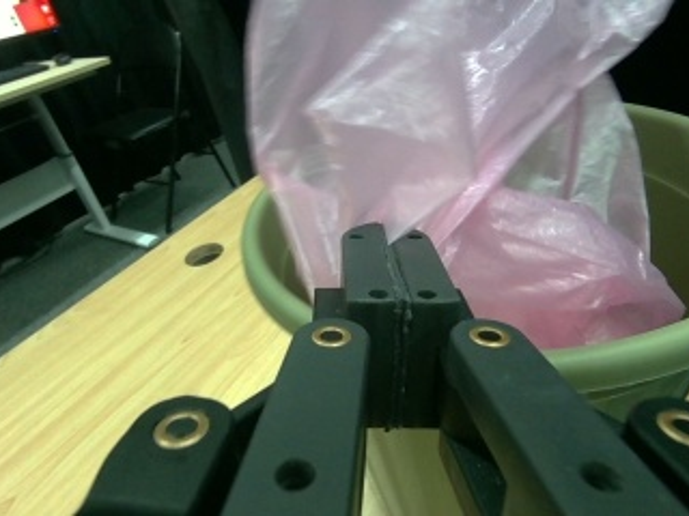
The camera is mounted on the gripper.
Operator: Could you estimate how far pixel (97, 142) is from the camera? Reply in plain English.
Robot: Pixel (97, 142) is at a depth of 193.9 cm.
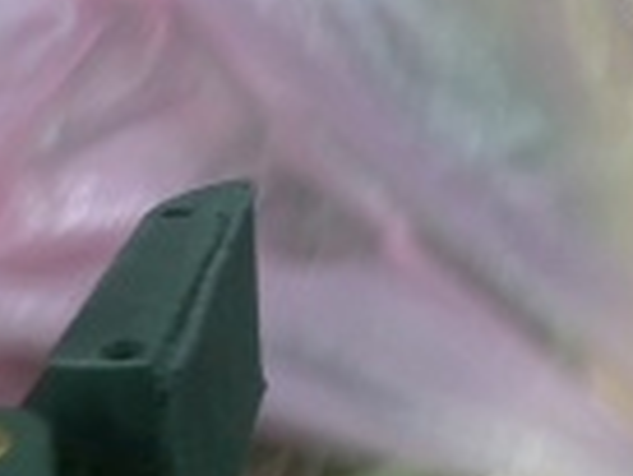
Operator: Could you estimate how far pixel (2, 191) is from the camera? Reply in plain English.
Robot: Pixel (2, 191) is at a depth of 21.3 cm.
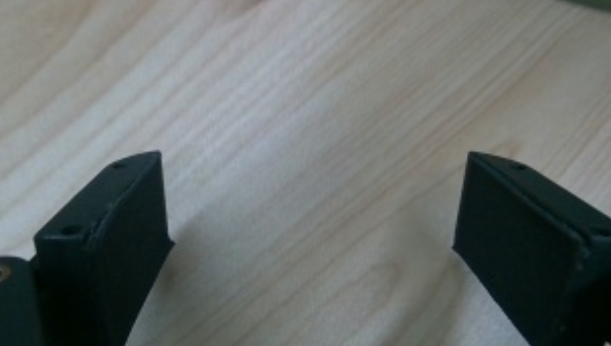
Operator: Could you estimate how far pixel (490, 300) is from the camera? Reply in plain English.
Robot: Pixel (490, 300) is at a depth of 11.3 cm.
